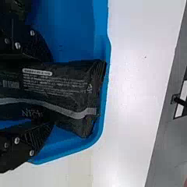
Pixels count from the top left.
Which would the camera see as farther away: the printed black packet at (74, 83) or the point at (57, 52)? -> point at (57, 52)
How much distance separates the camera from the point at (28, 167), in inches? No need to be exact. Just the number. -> 11
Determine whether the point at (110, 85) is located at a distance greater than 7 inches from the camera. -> Yep
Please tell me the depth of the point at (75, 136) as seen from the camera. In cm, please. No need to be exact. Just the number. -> 19
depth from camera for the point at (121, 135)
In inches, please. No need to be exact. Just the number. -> 13
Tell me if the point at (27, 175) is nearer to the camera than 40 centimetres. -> Yep
